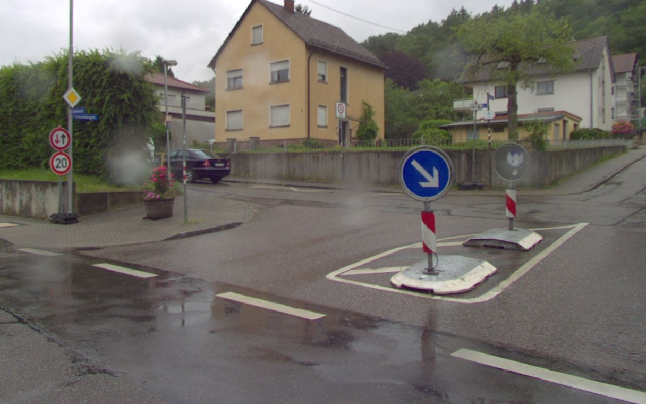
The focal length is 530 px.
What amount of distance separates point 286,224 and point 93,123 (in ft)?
25.8

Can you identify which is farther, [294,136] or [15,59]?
[294,136]

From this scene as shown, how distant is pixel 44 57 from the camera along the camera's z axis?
16.4 meters

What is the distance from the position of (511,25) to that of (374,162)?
14.3 meters

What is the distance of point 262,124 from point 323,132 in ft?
13.2

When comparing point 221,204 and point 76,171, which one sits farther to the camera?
point 76,171

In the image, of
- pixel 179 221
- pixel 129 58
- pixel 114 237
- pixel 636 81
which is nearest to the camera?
pixel 114 237

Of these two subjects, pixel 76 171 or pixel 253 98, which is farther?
pixel 253 98

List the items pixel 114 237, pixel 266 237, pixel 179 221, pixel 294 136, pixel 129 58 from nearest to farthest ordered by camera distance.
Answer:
1. pixel 266 237
2. pixel 114 237
3. pixel 179 221
4. pixel 129 58
5. pixel 294 136

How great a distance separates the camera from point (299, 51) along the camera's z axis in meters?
31.8

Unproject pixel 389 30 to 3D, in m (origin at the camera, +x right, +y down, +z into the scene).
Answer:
(0.82, -2.08, 6.60)

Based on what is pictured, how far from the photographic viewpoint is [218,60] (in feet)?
118

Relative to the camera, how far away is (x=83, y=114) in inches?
536

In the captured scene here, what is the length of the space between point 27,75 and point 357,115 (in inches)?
896

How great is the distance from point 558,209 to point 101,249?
26.1 ft

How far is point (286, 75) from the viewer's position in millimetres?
36005

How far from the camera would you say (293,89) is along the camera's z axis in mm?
32222

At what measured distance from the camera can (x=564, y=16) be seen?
5.84 meters

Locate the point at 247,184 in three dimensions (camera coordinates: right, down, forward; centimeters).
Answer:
(-324, -72, 2227)

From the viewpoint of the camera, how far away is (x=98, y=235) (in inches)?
446

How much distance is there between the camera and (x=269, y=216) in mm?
13351

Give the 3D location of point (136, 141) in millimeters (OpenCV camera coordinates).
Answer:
(-5744, -1797, 15757)

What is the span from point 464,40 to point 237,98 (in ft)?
51.3
